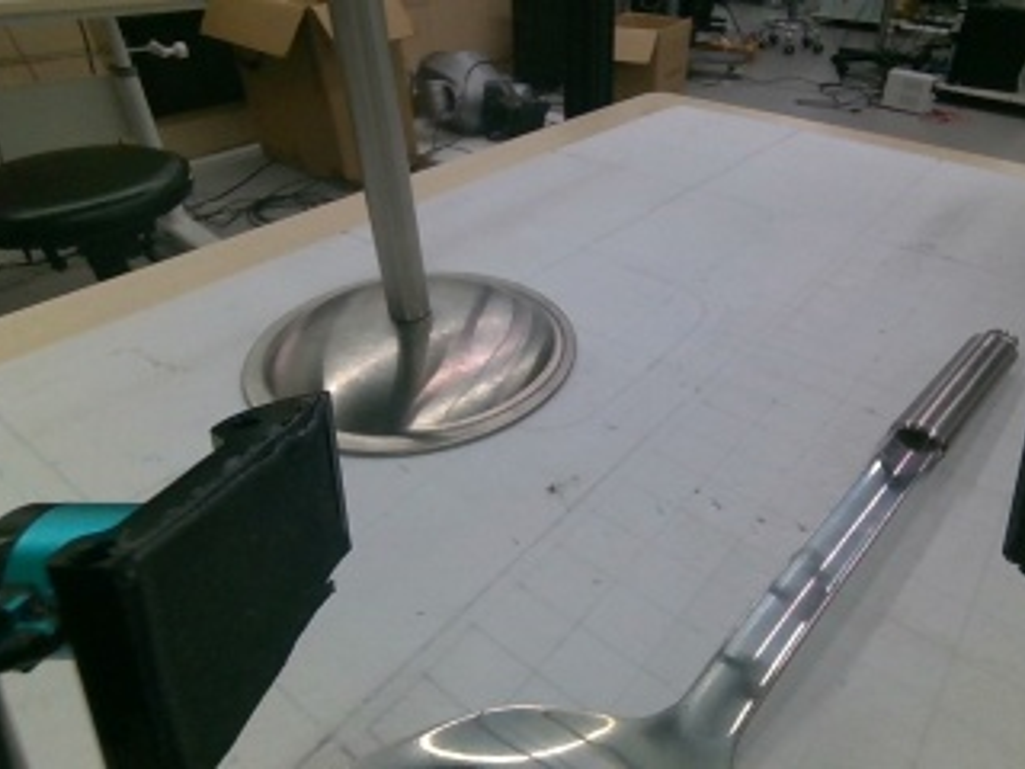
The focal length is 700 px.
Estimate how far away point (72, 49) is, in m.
1.520
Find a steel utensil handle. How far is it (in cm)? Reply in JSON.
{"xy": [735, 680], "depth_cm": 19.6}
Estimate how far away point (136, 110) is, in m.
1.586
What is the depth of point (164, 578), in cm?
5.7
